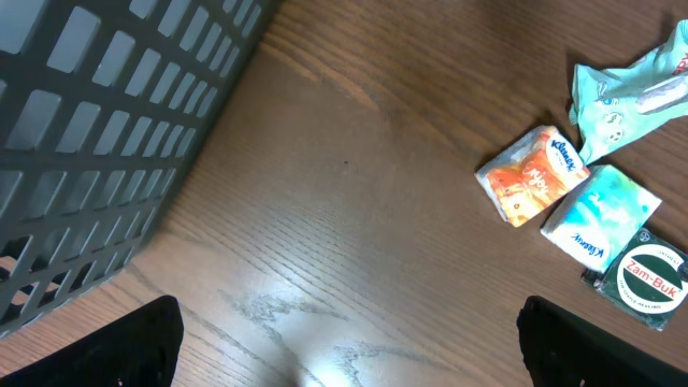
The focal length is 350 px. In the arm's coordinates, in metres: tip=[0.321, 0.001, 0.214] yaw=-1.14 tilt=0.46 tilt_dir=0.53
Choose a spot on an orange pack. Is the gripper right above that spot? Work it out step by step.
Orange pack: at (535, 171)
Where the gripper would land: (356, 230)
Gap right in the picture ~ 0.142 m
Gap up in the picture ~ 0.053 m
Picture right, in the arm's axes = (cos(yaw), sin(yaw)) = (cos(-1.14), sin(-1.14)) = (0.418, -0.909)
Picture up, in the arm's axes = (-sin(yaw), cos(yaw)) = (0.909, 0.418)
Move = gap right * picture right + gap up * picture up = 0.142 * (0.418, -0.909) + 0.053 * (0.909, 0.418) = (0.108, -0.107) m
Target = tip + move = (0.321, 0.001) + (0.108, -0.107) = (0.429, -0.106) m
Length of the move = sqrt(0.108**2 + (-0.107)**2) = 0.152 m
Lined up (within 0.02 m)? 0.152 >= 0.02, so no
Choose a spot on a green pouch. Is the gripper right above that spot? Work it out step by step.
Green pouch: at (629, 98)
Where the gripper would land: (356, 230)
Gap right in the picture ~ 0.208 m
Gap up in the picture ~ 0.108 m
Picture right, in the arm's axes = (cos(yaw), sin(yaw)) = (cos(-1.14), sin(-1.14)) = (0.418, -0.909)
Picture up, in the arm's axes = (-sin(yaw), cos(yaw)) = (0.909, 0.418)
Move = gap right * picture right + gap up * picture up = 0.208 * (0.418, -0.909) + 0.108 * (0.909, 0.418) = (0.185, -0.144) m
Target = tip + move = (0.321, 0.001) + (0.185, -0.144) = (0.506, -0.143) m
Length of the move = sqrt(0.185**2 + (-0.144)**2) = 0.234 m
Lined up (within 0.02 m)? 0.234 >= 0.02, so no
